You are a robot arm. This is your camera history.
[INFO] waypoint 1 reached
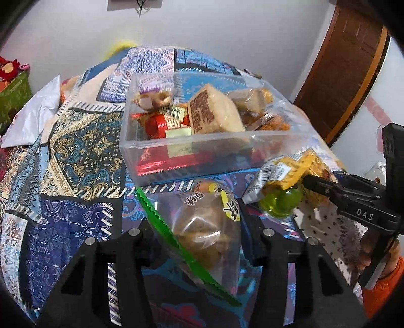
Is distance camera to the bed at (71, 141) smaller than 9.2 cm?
No.
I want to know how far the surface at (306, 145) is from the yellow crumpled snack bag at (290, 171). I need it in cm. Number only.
20.3
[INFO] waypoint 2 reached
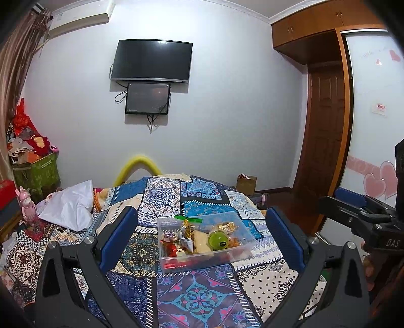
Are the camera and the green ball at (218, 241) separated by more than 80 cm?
No.
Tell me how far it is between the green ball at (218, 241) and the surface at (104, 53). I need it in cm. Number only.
171.5
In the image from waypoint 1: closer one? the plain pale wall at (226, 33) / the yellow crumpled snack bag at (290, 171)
yellow crumpled snack bag
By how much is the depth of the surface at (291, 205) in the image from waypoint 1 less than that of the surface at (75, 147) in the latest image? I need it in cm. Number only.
101.4
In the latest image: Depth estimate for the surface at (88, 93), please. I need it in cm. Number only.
107.0
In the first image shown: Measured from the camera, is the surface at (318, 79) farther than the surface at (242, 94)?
Yes.
